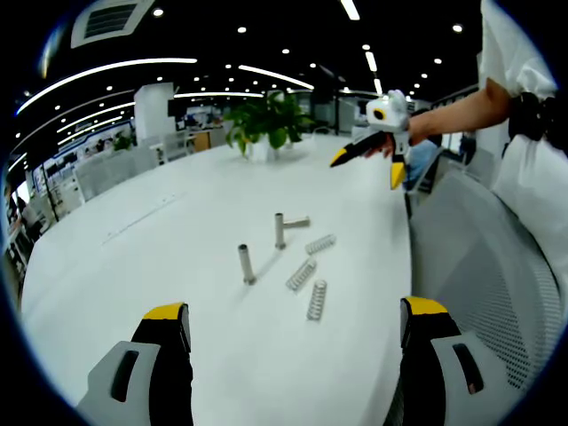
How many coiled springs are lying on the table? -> There are three coiled springs on the table.
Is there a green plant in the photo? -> Yes, there is a leafy green plant toward the back.
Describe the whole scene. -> A white table in a large office-like room holds some small metal parts, with a leafy green plant further back. On the right, a person's arm holds a white gripper with yellow and black tips. The camera's own gripper fingers show at the lower left and lower right.
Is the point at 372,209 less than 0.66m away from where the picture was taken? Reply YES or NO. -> YES.
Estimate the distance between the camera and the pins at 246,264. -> 0.213m.
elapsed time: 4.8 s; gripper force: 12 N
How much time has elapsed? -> The elapsed time is 4.8 s.
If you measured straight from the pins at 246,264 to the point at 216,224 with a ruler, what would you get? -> 0.175m.
